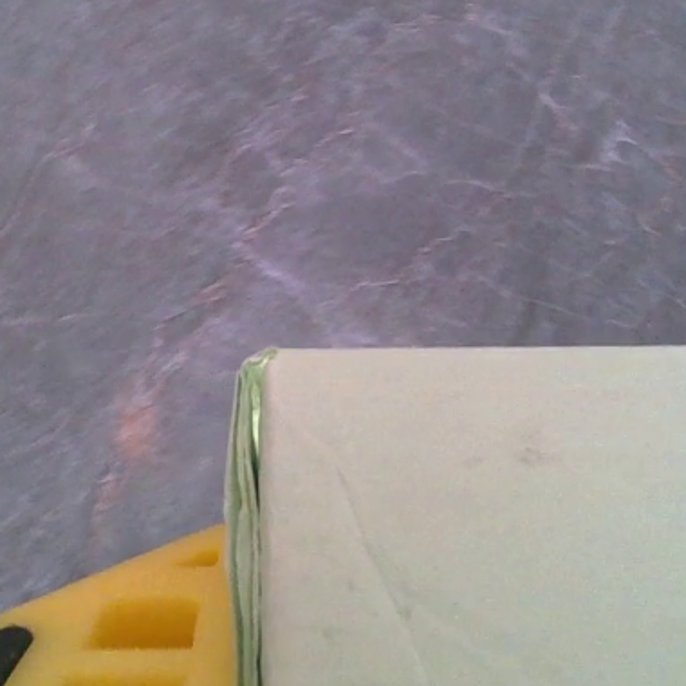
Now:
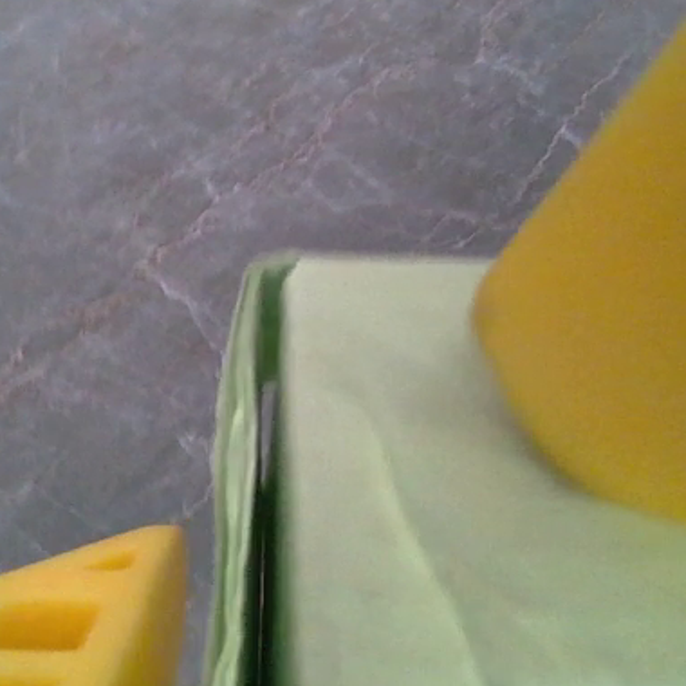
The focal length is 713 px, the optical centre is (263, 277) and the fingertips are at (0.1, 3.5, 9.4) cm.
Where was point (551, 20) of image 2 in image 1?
out of view
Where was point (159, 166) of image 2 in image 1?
[224, 139]
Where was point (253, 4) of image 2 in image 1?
out of view
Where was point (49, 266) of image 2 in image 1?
[157, 251]
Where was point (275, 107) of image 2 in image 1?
[310, 69]
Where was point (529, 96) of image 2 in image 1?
[514, 59]
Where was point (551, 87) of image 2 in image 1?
[530, 49]
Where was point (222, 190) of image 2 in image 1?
[287, 164]
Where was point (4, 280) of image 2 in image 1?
[121, 269]
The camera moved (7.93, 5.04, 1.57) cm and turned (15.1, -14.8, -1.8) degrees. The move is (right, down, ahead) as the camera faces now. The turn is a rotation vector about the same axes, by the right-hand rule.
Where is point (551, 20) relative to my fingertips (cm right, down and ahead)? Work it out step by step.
Same point in image 1: out of view, so can't triangulate
Depth by eye ~ 26.9 cm
Right of the camera ~ 11.0 cm
Down from the camera ~ -9.8 cm
From the fingertips = (right, down, depth) - fingertips = (11.0, -9.8, 26.9) - (0.1, 3.5, 9.4) = (10.9, -13.3, 17.5) cm
Between the fingers? no
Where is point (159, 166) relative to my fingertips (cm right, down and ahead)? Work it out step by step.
Same point in image 1: (224, 139)
Lens distortion: small
With the camera's turn undone = (224, 139) rotated by (-15.1, 14.8, 1.8) degrees = (412, 331)
Shift in x = 412 - 159 = 253 px
Pixels from centre = 412 - 263 = 149 px
Depth = (focal length * move right - pixels from centre * move ahead) / shift = (713 * 7.93 - 149 * 1.57) / 253 = (5654.09 - 233.93) / 253 = 5420.16 / 253 = 21.4 cm
Right of the camera = (x - centre x) * depth / focal length = (159 - 263) * 21.4 / 713 = -3.1 cm
Down from the camera = (y - centre y) * depth / focal length = (166 - 277) * 21.4 / 713 = -3.3 cm
From the fingertips = (right, down, depth) - fingertips = (-3.1, -3.3, 21.4) - (0.1, 3.5, 9.4) = (-3.2, -6.8, 12.0) cm
Between the fingers? no
